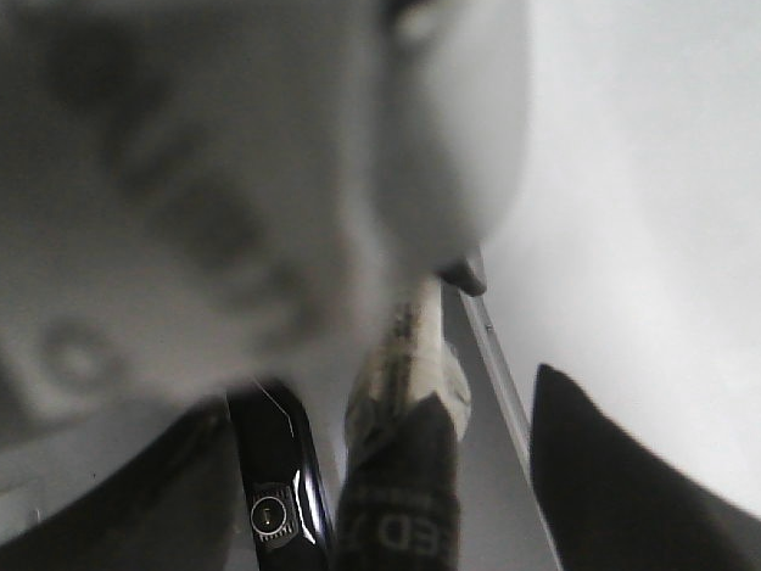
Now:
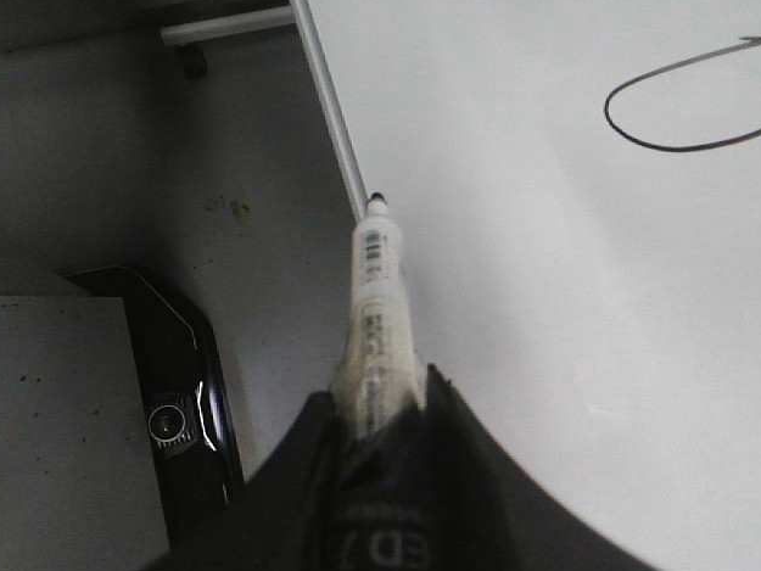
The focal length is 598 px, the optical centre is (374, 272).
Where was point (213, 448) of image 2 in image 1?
[312, 541]
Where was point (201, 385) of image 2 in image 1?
[298, 473]
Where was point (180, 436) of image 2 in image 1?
[282, 529]
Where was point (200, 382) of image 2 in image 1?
[297, 471]
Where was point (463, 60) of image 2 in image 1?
[581, 168]
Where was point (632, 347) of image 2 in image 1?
out of view
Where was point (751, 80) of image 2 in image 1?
out of view
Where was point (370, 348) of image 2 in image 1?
moved
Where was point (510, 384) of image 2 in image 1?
hidden
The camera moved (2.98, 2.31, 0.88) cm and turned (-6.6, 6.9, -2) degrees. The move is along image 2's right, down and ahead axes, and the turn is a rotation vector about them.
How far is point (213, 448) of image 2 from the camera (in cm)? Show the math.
Same point in image 1: (312, 541)
Lens distortion: small
Without the rotation = (312, 541) rotated by (6.6, -6.9, 2) degrees = (234, 463)
Disparity in x = 234 − 213 = 21 px
Pixels from centre = 234 − 374 = -140 px
Depth = (focal length × move right − pixels from centre × move ahead) ÷ disparity = (598 × 2.98 − (-140) × 0.88) ÷ 21 = (1782.04 − (-123.2)) ÷ 21 = 1905.24 ÷ 21 = 90.7 cm
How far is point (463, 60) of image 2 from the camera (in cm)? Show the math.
Same point in image 1: (581, 168)
Lens distortion: small
Without the rotation = (581, 168) rotated by (6.6, -6.9, 2) degrees = (512, 106)
Disparity in x = 512 − 463 = 49 px
Pixels from centre = 512 − 374 = 138 px
Depth = (focal length × move right − pixels from centre × move ahead) ÷ disparity = (598 × 2.98 − 138 × 0.88) ÷ 49 = (1782.04 − 121.44) ÷ 49 = 1660.6 ÷ 49 = 33.9 cm
